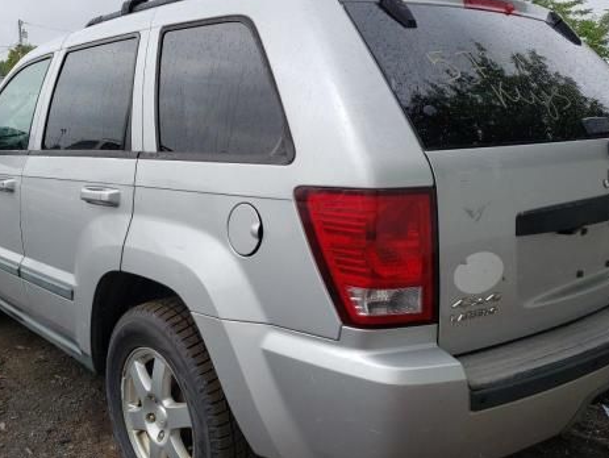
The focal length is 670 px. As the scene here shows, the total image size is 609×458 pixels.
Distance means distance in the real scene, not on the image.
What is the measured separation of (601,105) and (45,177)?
232cm

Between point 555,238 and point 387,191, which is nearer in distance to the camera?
point 387,191

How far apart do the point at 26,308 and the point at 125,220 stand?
1.28 metres

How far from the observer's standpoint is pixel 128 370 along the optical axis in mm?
2537

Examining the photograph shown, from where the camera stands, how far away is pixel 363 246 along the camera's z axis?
173 cm

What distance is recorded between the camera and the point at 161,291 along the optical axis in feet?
8.11

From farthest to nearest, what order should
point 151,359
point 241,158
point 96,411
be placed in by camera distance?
point 96,411 > point 151,359 > point 241,158

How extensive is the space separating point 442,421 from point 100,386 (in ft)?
7.93

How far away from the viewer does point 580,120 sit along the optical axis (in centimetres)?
228

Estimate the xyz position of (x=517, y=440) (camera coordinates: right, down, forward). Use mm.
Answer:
(622, 616, 1932)

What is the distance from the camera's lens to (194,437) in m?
2.17

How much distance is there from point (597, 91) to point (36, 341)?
3.58m

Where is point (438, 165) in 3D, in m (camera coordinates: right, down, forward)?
(0.36, -0.17, 1.80)

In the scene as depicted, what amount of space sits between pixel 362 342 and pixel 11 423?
7.32ft

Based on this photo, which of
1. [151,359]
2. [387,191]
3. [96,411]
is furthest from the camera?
[96,411]

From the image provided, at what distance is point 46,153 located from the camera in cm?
309

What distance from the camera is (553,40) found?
2.62 metres

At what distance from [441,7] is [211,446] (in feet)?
5.35

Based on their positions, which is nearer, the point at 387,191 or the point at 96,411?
the point at 387,191

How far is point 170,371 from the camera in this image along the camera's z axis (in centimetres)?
233

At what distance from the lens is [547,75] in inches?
92.9

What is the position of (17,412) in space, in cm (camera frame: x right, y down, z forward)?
(-143, 92, 330)

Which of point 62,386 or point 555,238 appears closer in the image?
point 555,238
